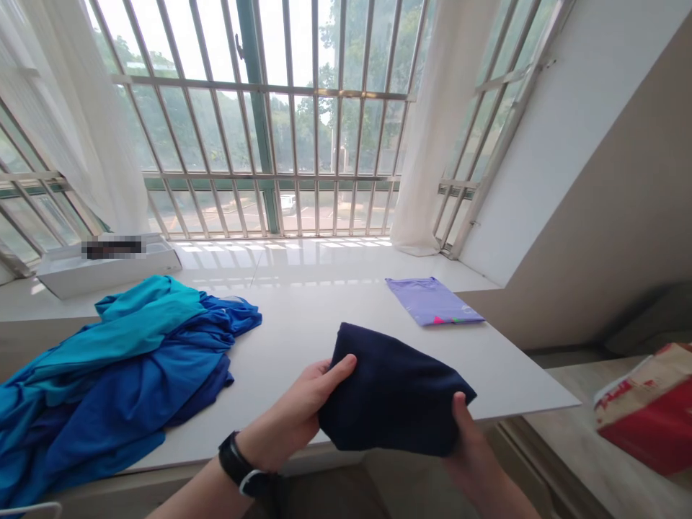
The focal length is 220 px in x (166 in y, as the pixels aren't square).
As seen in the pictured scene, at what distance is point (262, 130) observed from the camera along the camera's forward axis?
3.124ft

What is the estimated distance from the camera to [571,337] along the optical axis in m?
1.214

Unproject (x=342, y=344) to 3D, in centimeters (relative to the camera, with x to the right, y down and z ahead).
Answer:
(-0.5, 14.5, 28.8)

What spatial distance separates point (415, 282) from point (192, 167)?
1.153 m

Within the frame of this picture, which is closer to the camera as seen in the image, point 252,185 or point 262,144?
point 262,144

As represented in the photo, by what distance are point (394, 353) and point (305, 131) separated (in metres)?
1.156

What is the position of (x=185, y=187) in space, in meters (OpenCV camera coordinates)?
(-0.767, -0.454, 1.027)

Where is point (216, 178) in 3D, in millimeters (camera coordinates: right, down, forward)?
(-614, -504, 1026)

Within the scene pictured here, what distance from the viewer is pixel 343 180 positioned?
1.152m

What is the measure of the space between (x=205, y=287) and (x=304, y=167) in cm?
128.2

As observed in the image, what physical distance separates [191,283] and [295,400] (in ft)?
5.526

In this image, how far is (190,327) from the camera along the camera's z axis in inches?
15.98

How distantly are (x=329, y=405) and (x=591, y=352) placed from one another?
1722 mm

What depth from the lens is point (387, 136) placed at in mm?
1045

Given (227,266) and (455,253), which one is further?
(227,266)

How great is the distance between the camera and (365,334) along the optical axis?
298 mm

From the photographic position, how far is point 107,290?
2.725 feet

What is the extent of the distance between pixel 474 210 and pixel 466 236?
14.8cm

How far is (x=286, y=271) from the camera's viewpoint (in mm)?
1504

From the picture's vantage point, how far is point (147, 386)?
0.313m
